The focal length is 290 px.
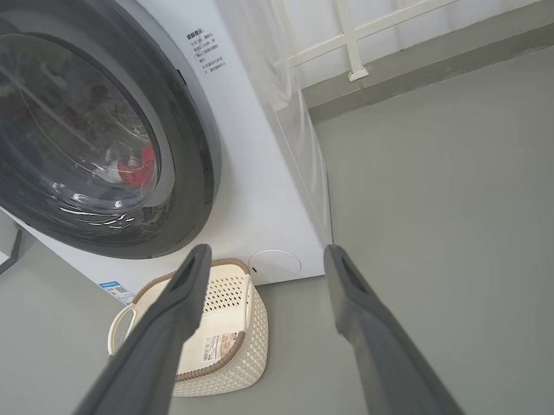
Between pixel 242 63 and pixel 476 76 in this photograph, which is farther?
pixel 476 76

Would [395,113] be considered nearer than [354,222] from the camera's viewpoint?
No

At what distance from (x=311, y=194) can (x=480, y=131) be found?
0.536 meters

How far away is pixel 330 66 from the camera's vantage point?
1130mm

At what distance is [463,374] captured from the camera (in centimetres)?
39.1

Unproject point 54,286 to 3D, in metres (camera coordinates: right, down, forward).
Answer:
(-0.860, 0.309, 1.017)

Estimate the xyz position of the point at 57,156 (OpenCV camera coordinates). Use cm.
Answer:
(-41.3, -9.6, 49.7)

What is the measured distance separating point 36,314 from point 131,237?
2.720ft

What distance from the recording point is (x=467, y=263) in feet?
1.650

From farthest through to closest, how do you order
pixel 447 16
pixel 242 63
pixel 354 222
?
pixel 447 16, pixel 354 222, pixel 242 63

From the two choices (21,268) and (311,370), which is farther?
(21,268)

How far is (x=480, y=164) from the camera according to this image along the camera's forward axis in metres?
0.655

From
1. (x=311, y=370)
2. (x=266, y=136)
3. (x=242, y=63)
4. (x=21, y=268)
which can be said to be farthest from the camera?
(x=21, y=268)

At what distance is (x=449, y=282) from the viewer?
1.610 ft

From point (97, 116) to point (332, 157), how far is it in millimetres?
649

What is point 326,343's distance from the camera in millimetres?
490

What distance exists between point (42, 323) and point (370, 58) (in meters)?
1.552

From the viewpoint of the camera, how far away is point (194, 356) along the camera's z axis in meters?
0.567

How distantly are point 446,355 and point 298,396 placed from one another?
22.8 centimetres

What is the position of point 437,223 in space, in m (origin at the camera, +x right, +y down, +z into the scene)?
(0.320, 0.034, 0.585)

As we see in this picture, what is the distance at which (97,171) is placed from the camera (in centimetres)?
54.0

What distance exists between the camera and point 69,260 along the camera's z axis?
1.984 ft

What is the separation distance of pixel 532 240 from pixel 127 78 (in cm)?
65.4
